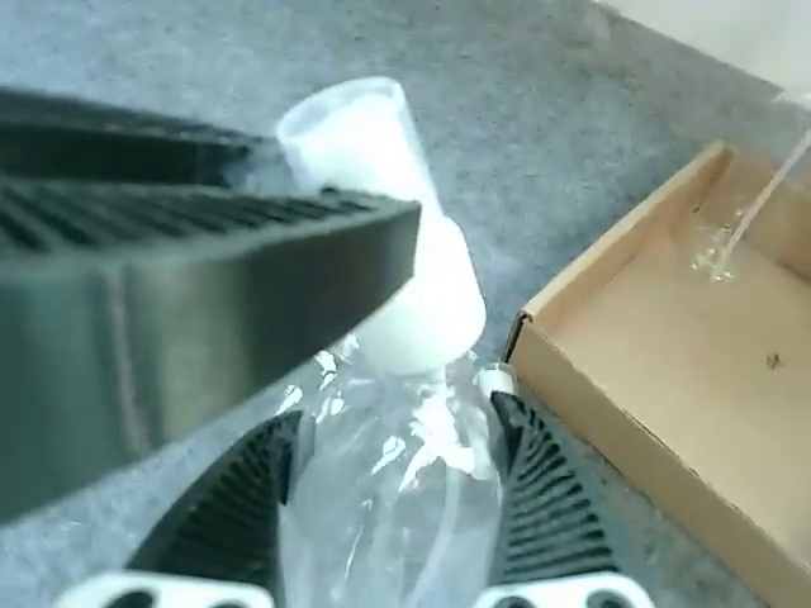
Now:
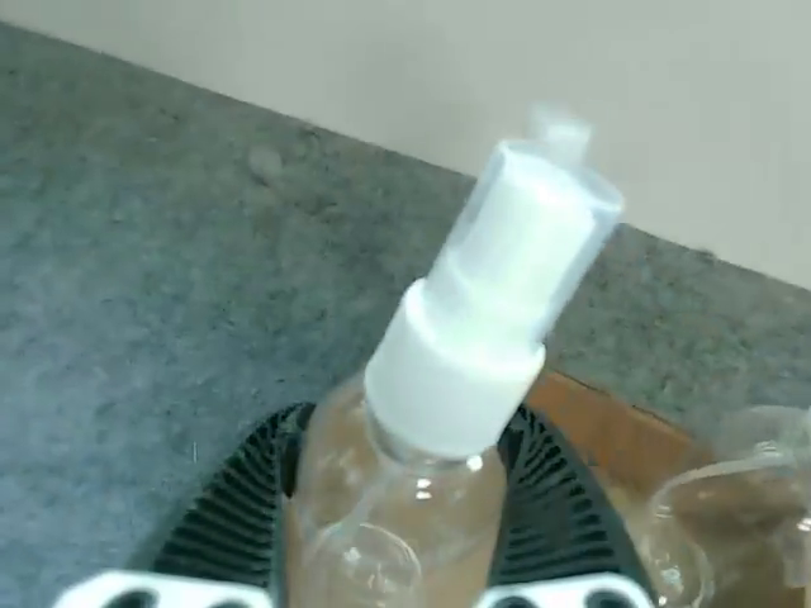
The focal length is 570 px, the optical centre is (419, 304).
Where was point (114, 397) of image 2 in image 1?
[468, 167]
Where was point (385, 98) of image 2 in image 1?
out of view
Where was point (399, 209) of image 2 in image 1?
[689, 90]
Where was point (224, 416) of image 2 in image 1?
[546, 197]
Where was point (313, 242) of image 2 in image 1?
[615, 99]
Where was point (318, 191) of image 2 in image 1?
[621, 64]
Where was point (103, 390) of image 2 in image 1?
[460, 161]
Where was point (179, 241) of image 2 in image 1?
[511, 78]
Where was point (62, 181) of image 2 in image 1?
[424, 21]
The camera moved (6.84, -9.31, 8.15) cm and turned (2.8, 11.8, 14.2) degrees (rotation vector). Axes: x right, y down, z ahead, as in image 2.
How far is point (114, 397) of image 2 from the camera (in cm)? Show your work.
Match in image 1: (468, 167)
Lens distortion: small
Corrected for the turn = (468, 167) rotated by (-2.8, -11.8, -14.2) degrees = (320, 202)
Shift in x = 320 - 114 = 206 px
Pixels from centre = 320 - 419 = -99 px
Depth = (focal length * move right - pixels from centre * move ahead) / shift = (570 * 6.84 - (-99) * 8.15) / 206 = (3898.8 - (-806.85)) / 206 = 4705.65 / 206 = 22.8 cm
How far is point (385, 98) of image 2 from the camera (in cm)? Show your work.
Match in image 1: out of view, so can't triangulate
Depth: about 32.6 cm
